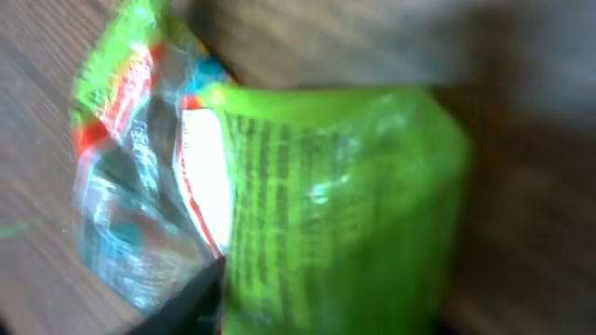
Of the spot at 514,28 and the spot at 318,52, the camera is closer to the spot at 514,28.
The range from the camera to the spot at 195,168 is 10.6 centimeters.
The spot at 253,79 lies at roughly 10.8 centimeters from the camera.
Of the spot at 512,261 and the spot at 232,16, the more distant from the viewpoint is the spot at 232,16.
